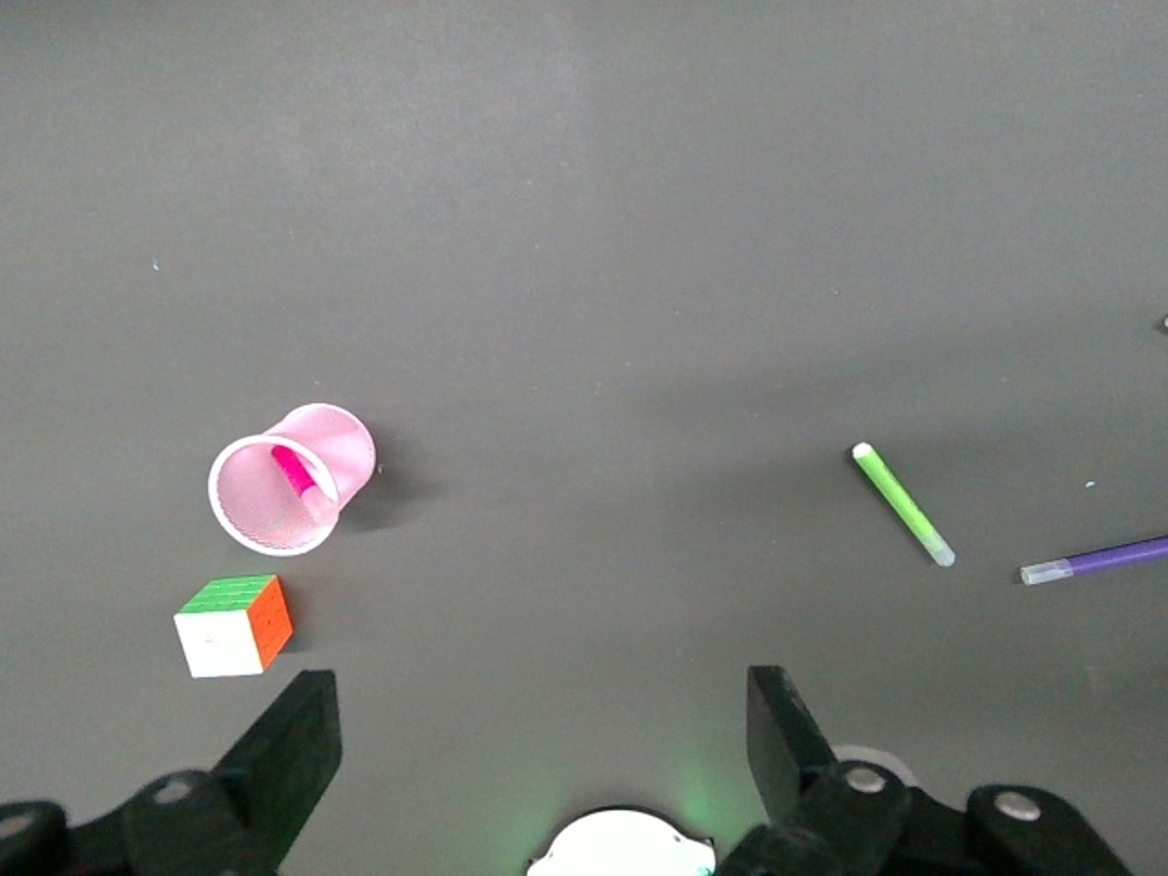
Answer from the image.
1. If a pan meant to centre the pink cup went the right way but far too far, which edge of the view would the pink cup drift toward, right or left?
right
2. If the pink cup slid sideways at a constant speed, which way, right or left, would get it out of the photo sooner?
left
